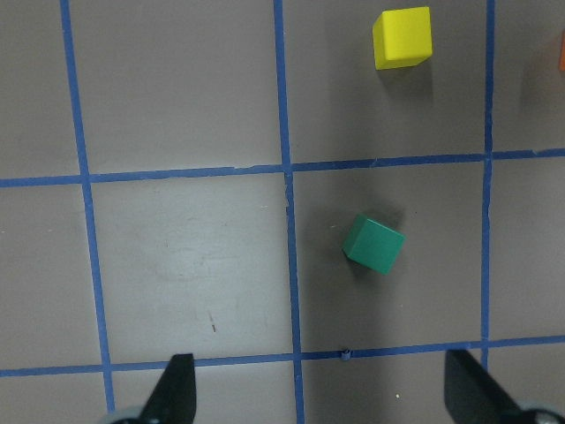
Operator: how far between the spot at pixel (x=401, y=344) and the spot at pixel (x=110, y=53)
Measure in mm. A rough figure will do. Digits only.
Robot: 499
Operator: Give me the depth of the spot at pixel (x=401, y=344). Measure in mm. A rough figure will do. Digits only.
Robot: 524
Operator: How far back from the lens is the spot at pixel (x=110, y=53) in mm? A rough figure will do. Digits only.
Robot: 468
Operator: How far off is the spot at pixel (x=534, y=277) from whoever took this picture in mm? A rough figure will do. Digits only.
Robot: 515
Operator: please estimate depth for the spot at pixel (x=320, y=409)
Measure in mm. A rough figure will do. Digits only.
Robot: 535
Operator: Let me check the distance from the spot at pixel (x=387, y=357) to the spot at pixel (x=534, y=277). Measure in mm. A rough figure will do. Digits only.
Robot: 212
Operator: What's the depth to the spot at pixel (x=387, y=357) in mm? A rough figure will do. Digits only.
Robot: 526
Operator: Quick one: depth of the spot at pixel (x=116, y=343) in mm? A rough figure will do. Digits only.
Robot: 517
